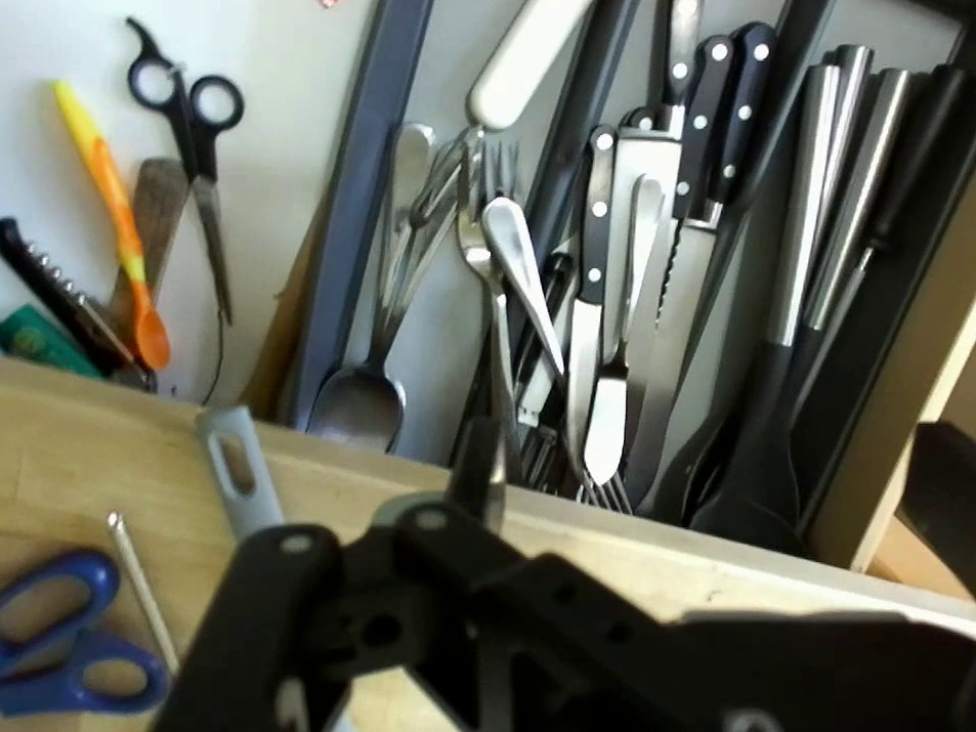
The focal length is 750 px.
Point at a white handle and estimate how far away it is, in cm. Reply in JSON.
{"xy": [526, 54], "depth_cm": 40.8}
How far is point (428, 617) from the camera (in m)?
0.115
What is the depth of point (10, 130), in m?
0.419
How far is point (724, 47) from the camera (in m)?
0.425
